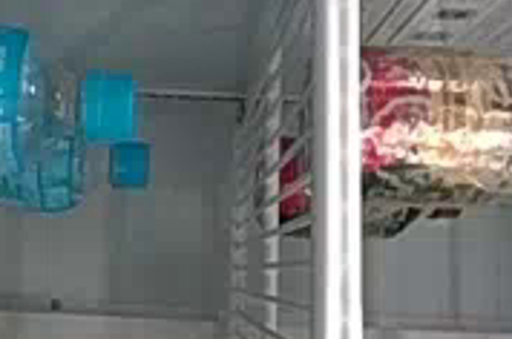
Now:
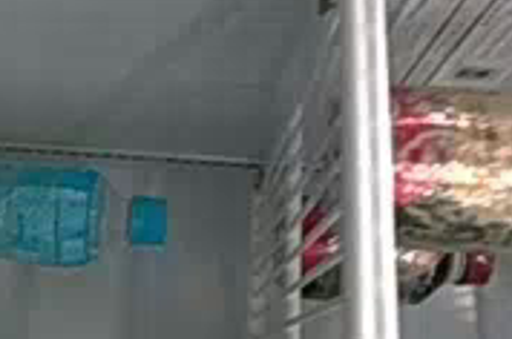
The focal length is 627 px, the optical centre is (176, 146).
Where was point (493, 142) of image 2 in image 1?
[463, 106]
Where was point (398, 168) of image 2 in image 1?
[368, 133]
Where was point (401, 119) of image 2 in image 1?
[373, 82]
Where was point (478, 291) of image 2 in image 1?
[452, 215]
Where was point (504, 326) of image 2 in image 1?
[475, 246]
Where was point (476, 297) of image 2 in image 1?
[449, 220]
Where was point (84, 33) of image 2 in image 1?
out of view
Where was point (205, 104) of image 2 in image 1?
[184, 45]
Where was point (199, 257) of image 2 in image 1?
[183, 189]
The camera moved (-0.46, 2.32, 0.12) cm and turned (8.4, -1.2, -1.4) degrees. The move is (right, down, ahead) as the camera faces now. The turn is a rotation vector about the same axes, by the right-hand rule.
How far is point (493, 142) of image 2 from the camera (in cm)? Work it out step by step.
Same point in image 1: (463, 106)
Lens distortion: small
Corrected for the turn = (463, 106) rotated by (-8.4, 1.2, 1.4) degrees = (479, 205)
Parallax in y = 205 − 142 = 63 px
Pixels from centre = 205 − 146 = 59 px
Depth = (focal length × move down − pixels from centre × move ahead) / parallax = (627 × 2.32 − 59 × 0.12) / 63 = (1454.64 − 7.08) / 63 = 1447.56 / 63 = 23.0 cm
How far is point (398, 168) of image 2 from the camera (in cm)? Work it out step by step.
Same point in image 1: (368, 133)
Lens distortion: small
Corrected for the turn = (368, 133) rotated by (-8.4, 1.2, 1.4) degrees = (383, 231)
Parallax in y = 231 − 168 = 63 px
Pixels from centre = 231 − 146 = 85 px
Depth = (focal length × move down − pixels from centre × move ahead) / parallax = (627 × 2.32 − 85 × 0.12) / 63 = (1454.64 − 10.2) / 63 = 1444.44 / 63 = 22.9 cm
